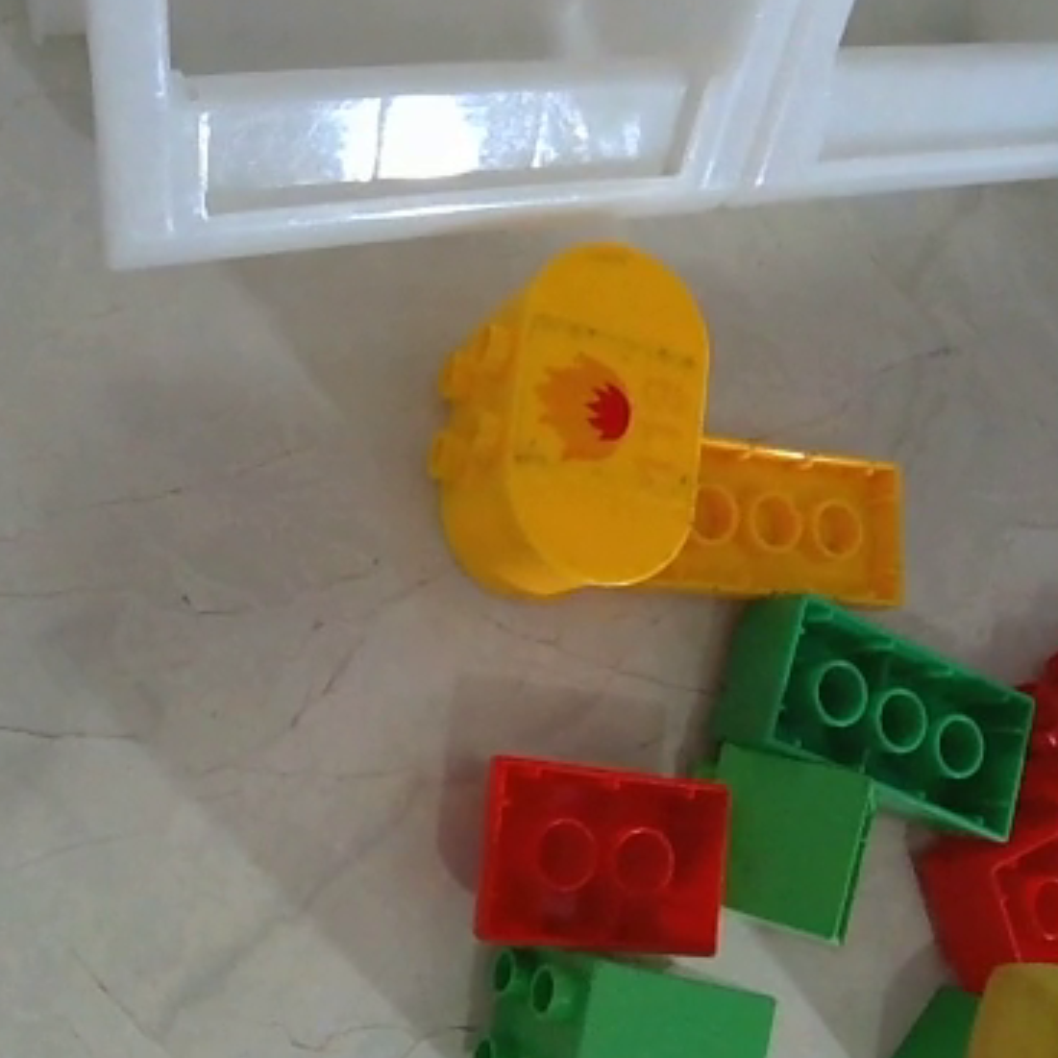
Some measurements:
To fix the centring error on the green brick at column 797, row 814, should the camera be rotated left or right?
Right

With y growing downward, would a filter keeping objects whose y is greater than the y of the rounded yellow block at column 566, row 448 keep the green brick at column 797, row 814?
Yes

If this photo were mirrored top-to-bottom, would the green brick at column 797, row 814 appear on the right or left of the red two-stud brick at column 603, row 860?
Right

